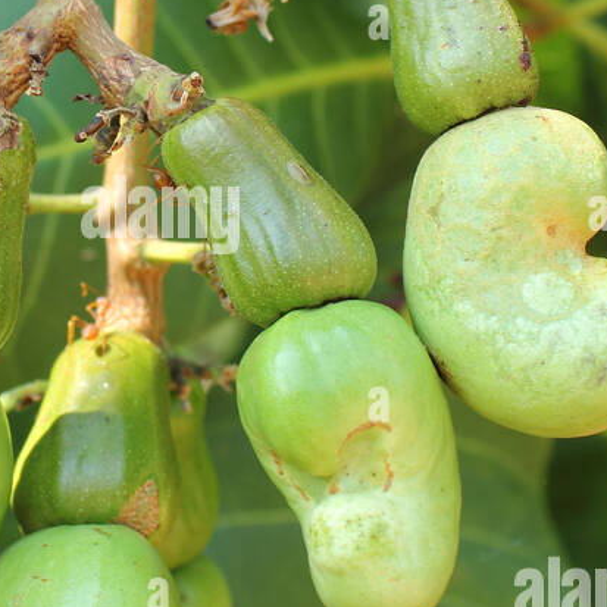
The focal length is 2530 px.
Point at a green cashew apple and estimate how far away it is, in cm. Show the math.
Pixel: (529, 278)
Edges: (476, 122), (578, 434)
Apparent size = √((578 - 476)² + (434 - 122)²) = 328 px
Real size ≈ 3.6 cm
Depth = focal length · real size / apparent size = 2530 · 3.6 / 328 = 27.8 cm
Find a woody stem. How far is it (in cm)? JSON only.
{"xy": [141, 37], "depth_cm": 31.9}
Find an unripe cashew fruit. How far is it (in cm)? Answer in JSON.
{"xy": [357, 457], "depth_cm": 27.7}
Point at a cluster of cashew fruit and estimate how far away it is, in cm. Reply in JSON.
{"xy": [110, 394], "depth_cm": 29.8}
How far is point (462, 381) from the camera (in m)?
0.28
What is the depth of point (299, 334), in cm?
27.8
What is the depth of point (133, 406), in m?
0.30
